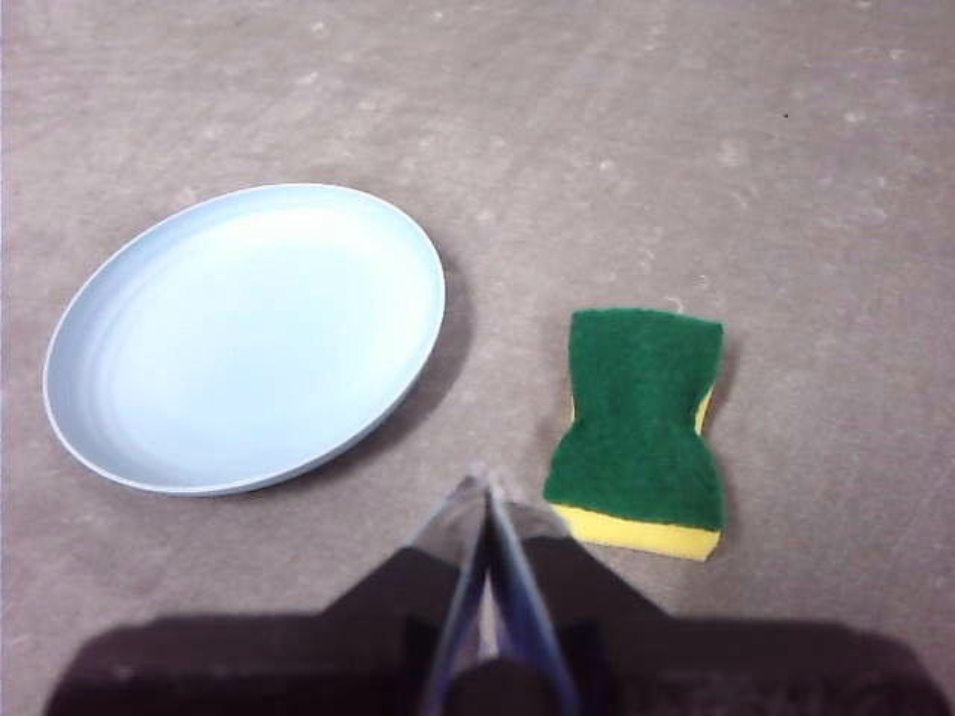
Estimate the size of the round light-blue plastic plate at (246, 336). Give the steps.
Physical size ~ 19.9 cm
Edge pixels: (44, 407), (444, 274)
Size in the image = sqrt((444 - 44)**2 + (407 - 274)**2) = 422 px
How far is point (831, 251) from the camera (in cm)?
36.0
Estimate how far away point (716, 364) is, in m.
0.30
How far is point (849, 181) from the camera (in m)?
0.39
